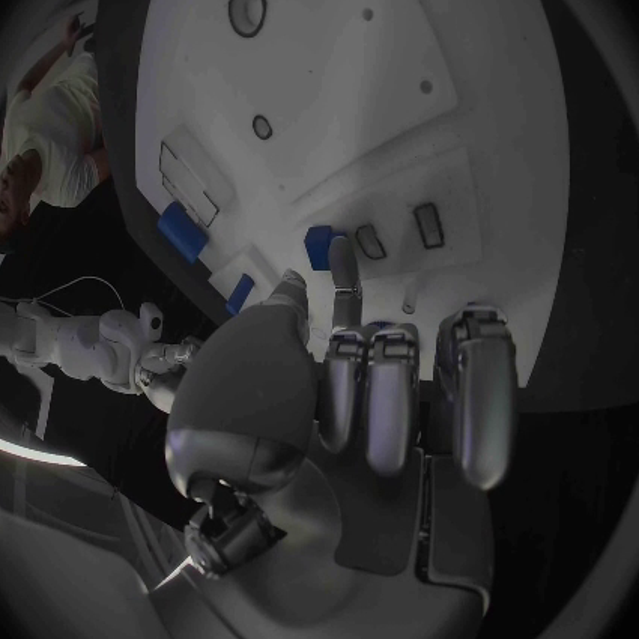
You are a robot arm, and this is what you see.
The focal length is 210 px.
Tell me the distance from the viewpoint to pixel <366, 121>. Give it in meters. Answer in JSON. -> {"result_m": 0.070}
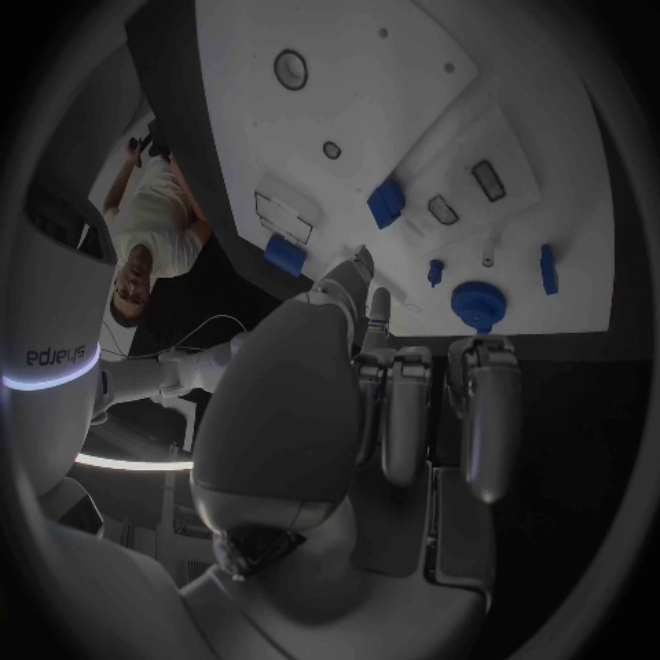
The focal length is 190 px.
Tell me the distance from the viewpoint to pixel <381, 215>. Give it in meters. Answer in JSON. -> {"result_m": 0.120}
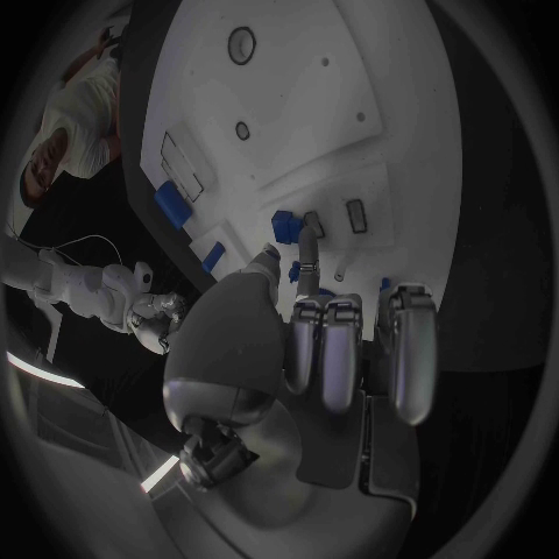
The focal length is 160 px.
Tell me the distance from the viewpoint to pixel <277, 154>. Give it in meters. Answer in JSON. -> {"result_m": 0.101}
